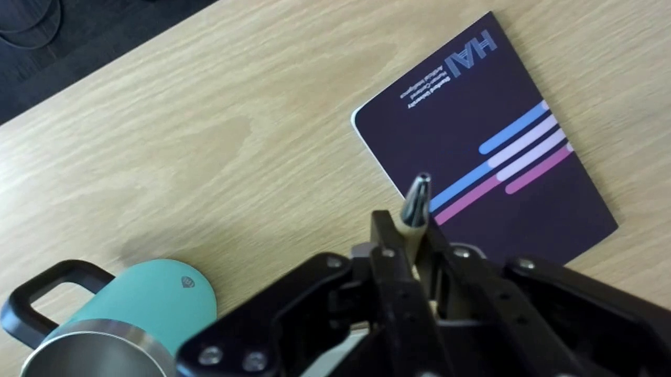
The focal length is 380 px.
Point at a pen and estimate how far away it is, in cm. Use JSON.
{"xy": [411, 226], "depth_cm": 14.4}
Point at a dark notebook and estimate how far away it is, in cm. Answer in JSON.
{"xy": [460, 123], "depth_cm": 29.6}
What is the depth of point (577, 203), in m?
0.314
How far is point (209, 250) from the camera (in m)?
0.313
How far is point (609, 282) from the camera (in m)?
0.340
